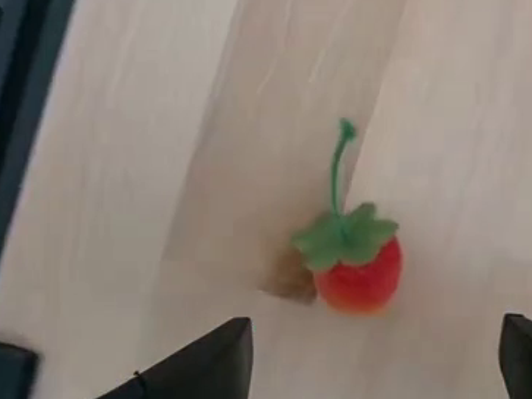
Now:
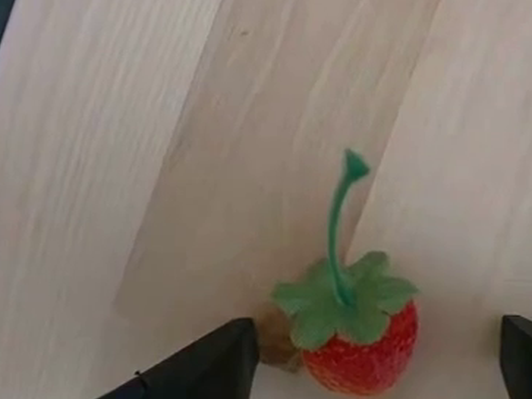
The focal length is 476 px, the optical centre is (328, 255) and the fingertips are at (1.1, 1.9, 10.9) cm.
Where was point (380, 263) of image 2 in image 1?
[370, 211]
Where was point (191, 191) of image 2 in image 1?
[219, 164]
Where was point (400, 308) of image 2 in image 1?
[387, 241]
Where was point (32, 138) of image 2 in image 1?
[90, 124]
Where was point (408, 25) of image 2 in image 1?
[380, 27]
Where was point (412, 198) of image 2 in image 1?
[393, 162]
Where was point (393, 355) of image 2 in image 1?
[385, 278]
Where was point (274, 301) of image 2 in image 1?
[291, 244]
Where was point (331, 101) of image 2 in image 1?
[325, 86]
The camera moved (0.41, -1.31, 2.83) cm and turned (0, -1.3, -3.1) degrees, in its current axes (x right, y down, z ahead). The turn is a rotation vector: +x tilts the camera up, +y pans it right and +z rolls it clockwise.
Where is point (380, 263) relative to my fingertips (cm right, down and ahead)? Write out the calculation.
Same point in image 1: (370, 211)
Lens distortion: small
Without the rotation = (370, 211) rotated by (0, 1.3, 3.1) degrees = (383, 214)
Shift in y = 214 − 263 = -49 px
Pixels from centre = 214 − 255 = -41 px
Depth = (focal length × move down − pixels from centre × move ahead) / shift = (476 × (-1.31) − (-41) × 2.83) / (-49) = (-623.56 − (-116.03)) / (-49) = -507.53 / (-49) = 10.4 cm
Right of the camera = (x − centre x) × depth / focal length = (380 − 328) × 10.4 / 476 = 1.1 cm
Down from the camera = (y − centre y) × depth / focal length = (263 − 255) × 10.4 / 476 = 0.2 cm
From the fingertips = (right, down, depth) − fingertips = (1.1, 0.2, 10.4) − (1.1, 1.9, 10.9) = (0.0, -1.7, -0.5) cm
Between the fingers? maybe
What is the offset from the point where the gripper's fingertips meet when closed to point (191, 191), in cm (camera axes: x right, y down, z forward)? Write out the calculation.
Same point in image 1: (219, 164)
Lens distortion: small
Without the rotation = (219, 164) rotated by (0, 1.3, 3.1) degrees = (235, 159)
Shift in x = 235 − 191 = 44 px
Pixels from centre = 235 − 328 = -93 px
Depth = (focal length × move right − pixels from centre × move ahead) / shift = (476 × 0.41 − (-93) × 2.83) / 44 = (195.16 − (-263.19)) / 44 = 458.35 / 44 = 10.4 cm
Right of the camera = (x − centre x) × depth / focal length = (191 − 328) × 10.4 / 476 = -3.0 cm
Down from the camera = (y − centre y) × depth / focal length = (191 − 255) × 10.4 / 476 = -1.4 cm
From the fingertips = (right, down, depth) − fingertips = (-3.0, -1.4, 10.4) − (1.1, 1.9, 10.9) = (-4.1, -3.3, -0.5) cm
Between the fingers? no
